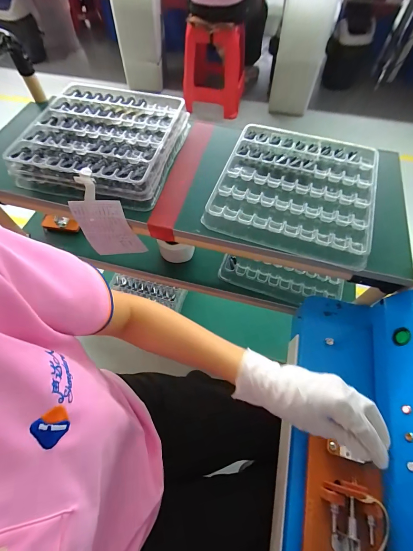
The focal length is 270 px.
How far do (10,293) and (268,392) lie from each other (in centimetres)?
25.6

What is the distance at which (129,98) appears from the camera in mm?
538

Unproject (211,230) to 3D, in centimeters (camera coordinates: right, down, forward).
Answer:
(0.9, -7.3, 43.6)

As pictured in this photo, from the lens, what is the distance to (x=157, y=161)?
18.69 inches

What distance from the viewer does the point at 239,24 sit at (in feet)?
5.511

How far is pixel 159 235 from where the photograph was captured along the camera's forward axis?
0.459 metres

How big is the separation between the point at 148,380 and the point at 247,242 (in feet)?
1.076

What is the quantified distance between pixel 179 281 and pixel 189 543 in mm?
454

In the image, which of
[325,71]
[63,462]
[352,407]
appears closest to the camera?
[63,462]

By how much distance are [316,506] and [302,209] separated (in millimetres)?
399

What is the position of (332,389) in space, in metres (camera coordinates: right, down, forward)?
(0.129, 0.117, 0.274)

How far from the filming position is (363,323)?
44.9 centimetres

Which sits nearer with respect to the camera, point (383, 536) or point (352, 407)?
point (352, 407)

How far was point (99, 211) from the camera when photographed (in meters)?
0.448

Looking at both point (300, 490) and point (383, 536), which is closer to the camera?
point (383, 536)

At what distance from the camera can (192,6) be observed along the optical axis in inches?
65.65

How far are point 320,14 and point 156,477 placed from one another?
88.73 inches

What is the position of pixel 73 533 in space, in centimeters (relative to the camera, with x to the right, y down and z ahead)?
(-10.3, 19.9, 20.7)

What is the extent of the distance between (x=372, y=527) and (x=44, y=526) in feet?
1.100

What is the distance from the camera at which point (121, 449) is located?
0.997 feet

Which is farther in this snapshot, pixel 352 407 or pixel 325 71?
pixel 325 71

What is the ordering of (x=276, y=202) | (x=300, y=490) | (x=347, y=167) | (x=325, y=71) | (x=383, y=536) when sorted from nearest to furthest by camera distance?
(x=383, y=536), (x=300, y=490), (x=276, y=202), (x=347, y=167), (x=325, y=71)

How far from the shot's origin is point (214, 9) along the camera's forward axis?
1570mm
